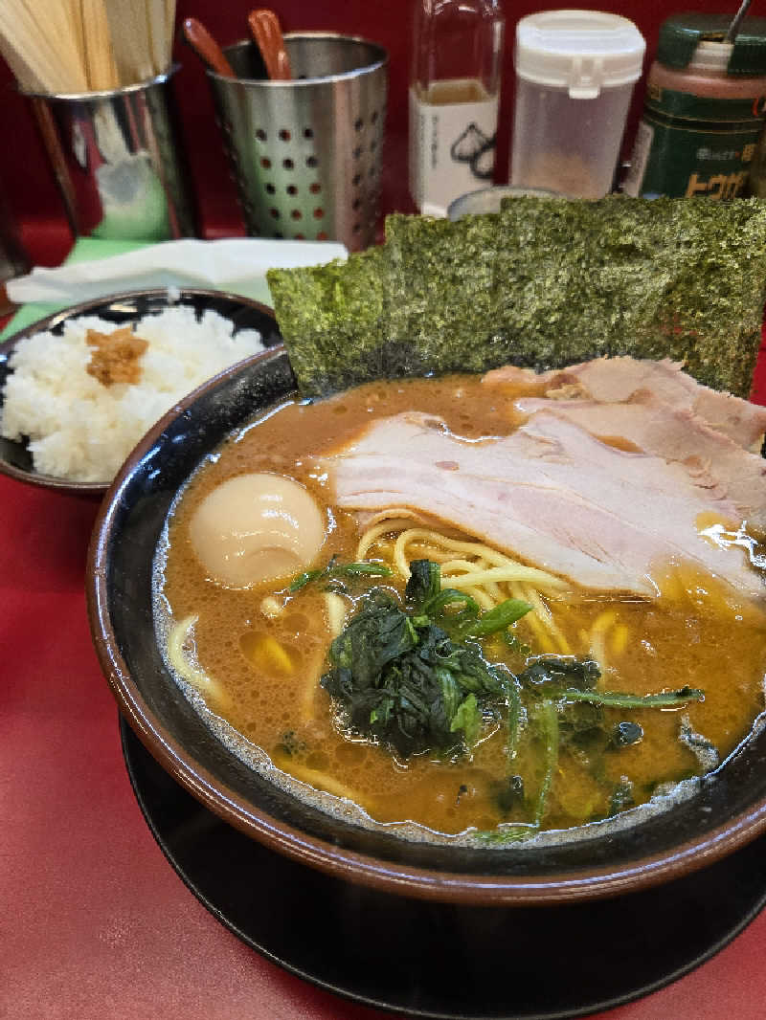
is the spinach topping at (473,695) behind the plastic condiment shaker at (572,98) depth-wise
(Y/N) N.
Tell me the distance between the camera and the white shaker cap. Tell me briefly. About 502mm from the camera.
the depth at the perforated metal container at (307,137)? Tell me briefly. Roughly 544mm.
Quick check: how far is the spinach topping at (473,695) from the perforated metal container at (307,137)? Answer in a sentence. It comes to 356mm.
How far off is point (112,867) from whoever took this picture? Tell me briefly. Estimated at 352mm.
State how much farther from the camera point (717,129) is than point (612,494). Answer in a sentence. Point (717,129) is 118mm farther back.
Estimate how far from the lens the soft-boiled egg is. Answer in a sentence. It's about 373mm away.
